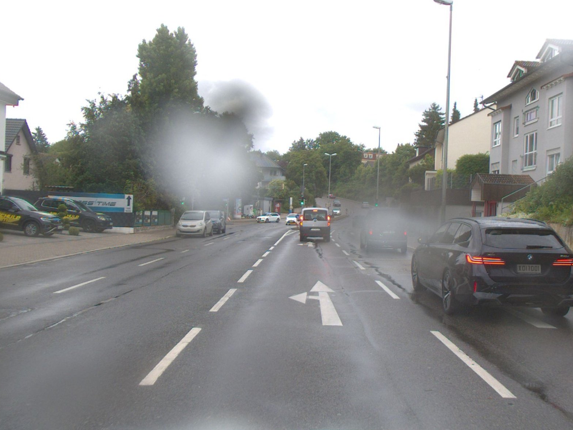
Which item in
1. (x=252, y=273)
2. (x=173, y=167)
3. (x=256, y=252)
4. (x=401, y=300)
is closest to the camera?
(x=401, y=300)

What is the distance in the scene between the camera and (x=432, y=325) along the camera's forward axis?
8.22m

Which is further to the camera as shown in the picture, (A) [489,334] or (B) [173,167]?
(B) [173,167]

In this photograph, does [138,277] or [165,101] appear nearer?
[138,277]

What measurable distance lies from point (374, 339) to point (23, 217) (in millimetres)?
22242

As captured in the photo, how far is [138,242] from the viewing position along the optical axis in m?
28.2

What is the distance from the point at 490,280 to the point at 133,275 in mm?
9127

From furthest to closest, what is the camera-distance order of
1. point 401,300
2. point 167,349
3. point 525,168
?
point 525,168 > point 401,300 > point 167,349

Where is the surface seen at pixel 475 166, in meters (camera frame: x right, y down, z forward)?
(14.14, -3.45, 43.54)

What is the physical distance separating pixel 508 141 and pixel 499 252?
34725 millimetres

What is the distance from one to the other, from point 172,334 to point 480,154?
40.2 meters

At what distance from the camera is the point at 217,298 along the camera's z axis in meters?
10.8

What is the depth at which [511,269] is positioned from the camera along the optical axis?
26.5 ft

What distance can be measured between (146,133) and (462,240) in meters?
36.7

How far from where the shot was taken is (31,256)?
1841cm

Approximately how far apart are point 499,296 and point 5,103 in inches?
1179

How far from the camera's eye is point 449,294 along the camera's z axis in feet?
27.3

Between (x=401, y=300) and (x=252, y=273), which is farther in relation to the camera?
(x=252, y=273)

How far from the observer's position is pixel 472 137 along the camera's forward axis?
52.9 m

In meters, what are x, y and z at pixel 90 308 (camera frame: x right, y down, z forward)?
(-3.12, 1.43, 9.55)

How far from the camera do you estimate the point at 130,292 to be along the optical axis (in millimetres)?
11503

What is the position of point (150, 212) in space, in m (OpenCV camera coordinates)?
(-8.90, -0.12, 38.99)

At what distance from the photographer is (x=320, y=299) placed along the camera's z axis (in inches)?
415
